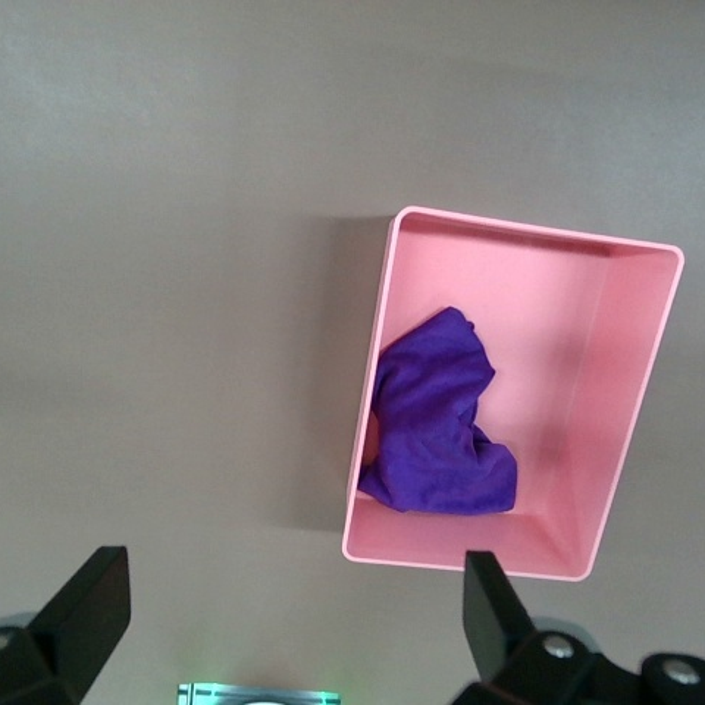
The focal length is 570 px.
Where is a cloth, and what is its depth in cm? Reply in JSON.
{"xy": [441, 420], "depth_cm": 54.4}
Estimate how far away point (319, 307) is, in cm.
56.2
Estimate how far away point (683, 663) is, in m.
0.096
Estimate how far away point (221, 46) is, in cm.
49.4
